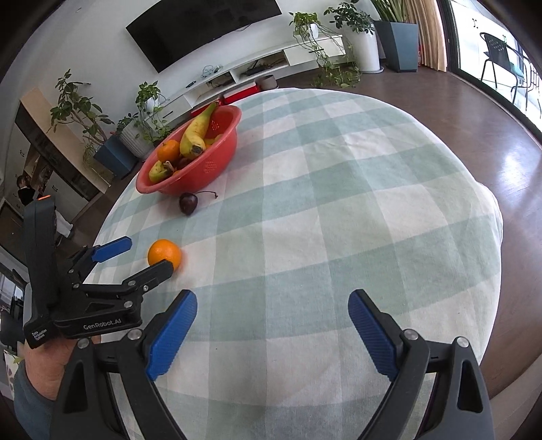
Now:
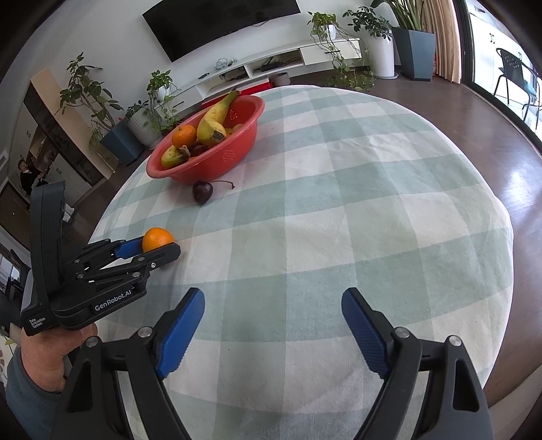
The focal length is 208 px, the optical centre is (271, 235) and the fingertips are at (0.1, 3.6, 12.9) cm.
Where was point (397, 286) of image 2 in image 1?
[371, 282]
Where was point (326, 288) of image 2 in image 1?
[301, 287]
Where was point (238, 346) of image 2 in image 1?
[225, 345]
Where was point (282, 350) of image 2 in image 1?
[263, 347]
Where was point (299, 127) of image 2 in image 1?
[277, 132]
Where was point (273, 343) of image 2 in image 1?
[255, 341]
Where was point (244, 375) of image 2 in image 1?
[231, 372]
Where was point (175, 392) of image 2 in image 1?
[172, 391]
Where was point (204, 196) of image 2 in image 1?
[190, 207]
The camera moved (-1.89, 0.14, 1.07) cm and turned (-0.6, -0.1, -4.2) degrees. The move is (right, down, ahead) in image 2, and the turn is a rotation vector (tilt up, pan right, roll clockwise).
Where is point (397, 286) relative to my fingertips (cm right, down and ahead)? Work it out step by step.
In image 1: (371, 282)
Lens distortion: too large to triangulate
Depth by eye ≈ 12.1 cm
Right of the camera ≈ 8.6 cm
Down from the camera ≈ 3.5 cm
From the fingertips = (right, down, depth) − fingertips = (8.6, 3.5, 12.1) − (0.1, 3.6, 12.9) = (8.5, -0.1, -0.8) cm
Between the fingers? no
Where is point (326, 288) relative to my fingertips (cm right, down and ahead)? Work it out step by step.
In image 1: (301, 287)
Lens distortion: small
Corrected for the turn = (301, 287) rotated by (0.6, 0.1, 4.2) degrees = (297, 287)
Parallax in x = 297 − 326 = -29 px
Pixels from centre = 297 − 271 = 26 px
Depth = (focal length × move right − pixels from centre × move ahead) / parallax = (208 × (-1.89) − 26 × 1.07) / (-29) = (-393.12 − 27.82) / (-29) = -420.94 / (-29) = 14.5 cm
Right of the camera ≈ 4.0 cm
Down from the camera ≈ 3.9 cm
From the fingertips = (right, down, depth) − fingertips = (4.0, 3.9, 14.5) − (0.1, 3.6, 12.9) = (3.9, 0.3, 1.6) cm
Between the fingers? maybe
